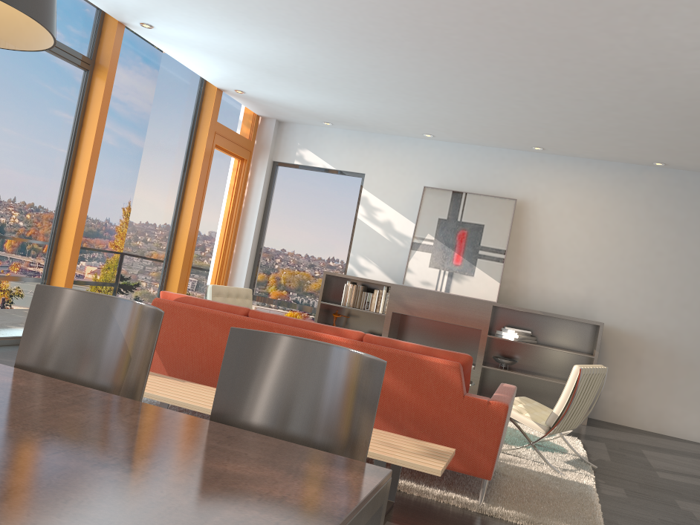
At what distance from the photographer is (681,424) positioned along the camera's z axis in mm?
7678

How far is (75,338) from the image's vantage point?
215cm

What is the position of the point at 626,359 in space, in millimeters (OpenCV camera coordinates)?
(3330, 1170, 7895)

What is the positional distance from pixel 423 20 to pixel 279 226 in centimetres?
495

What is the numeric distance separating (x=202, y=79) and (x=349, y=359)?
6.97 metres

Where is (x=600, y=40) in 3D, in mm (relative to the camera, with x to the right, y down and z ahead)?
(1785, -1586, 4650)

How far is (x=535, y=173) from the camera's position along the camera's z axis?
8355mm

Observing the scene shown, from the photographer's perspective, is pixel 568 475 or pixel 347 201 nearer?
pixel 568 475

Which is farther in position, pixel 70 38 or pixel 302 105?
pixel 302 105

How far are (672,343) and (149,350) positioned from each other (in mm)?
7290

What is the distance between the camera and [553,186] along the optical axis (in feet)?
27.2

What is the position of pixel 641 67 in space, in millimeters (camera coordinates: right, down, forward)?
(2233, -1496, 4986)

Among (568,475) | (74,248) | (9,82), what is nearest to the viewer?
(568,475)

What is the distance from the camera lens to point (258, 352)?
195 cm

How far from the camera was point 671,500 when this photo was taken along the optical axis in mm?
4754

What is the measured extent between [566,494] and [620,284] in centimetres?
432

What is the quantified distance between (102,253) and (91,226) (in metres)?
0.37

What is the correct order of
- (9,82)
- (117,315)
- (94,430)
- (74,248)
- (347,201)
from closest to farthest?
(94,430)
(117,315)
(9,82)
(74,248)
(347,201)

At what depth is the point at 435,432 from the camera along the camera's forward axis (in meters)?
3.76

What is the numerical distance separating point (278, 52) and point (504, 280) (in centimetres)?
405

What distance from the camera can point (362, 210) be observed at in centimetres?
899

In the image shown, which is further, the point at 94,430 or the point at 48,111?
the point at 48,111

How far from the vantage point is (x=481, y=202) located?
27.5 ft
